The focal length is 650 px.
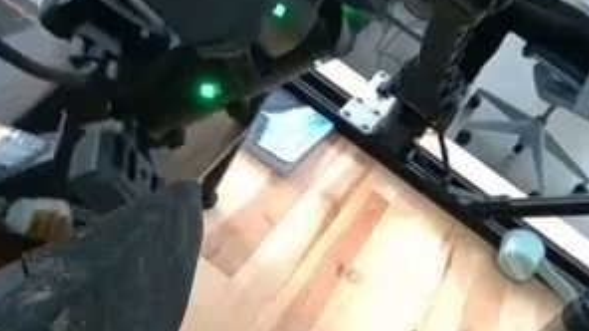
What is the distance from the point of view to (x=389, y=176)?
87.4 centimetres

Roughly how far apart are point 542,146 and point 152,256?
3.012 m

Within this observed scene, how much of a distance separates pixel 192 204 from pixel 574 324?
663 mm

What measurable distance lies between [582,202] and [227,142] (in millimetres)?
470

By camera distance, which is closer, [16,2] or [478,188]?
[478,188]

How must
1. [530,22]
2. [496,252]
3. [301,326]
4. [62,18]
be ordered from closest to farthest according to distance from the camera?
[62,18], [301,326], [496,252], [530,22]

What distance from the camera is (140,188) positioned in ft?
1.071

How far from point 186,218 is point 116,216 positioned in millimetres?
13

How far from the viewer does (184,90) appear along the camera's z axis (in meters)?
0.340

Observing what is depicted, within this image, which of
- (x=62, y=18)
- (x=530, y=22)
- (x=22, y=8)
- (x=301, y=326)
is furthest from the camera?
(x=530, y=22)

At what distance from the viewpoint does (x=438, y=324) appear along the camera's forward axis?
2.323 ft

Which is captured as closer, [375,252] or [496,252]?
[375,252]

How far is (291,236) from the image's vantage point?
70.6cm

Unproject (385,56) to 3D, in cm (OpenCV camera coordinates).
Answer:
(41.3, -49.2, 286.4)

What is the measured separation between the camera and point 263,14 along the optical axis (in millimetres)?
263

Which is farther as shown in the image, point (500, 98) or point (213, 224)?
point (500, 98)

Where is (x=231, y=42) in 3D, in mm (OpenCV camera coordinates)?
(-25, -51, 266)

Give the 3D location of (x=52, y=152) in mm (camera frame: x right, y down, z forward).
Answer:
(-129, -8, 358)

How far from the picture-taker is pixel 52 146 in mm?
369

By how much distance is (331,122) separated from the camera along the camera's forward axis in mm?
895

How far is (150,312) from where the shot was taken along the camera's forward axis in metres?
0.091

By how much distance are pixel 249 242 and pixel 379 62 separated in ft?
7.418

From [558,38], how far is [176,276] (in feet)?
8.687
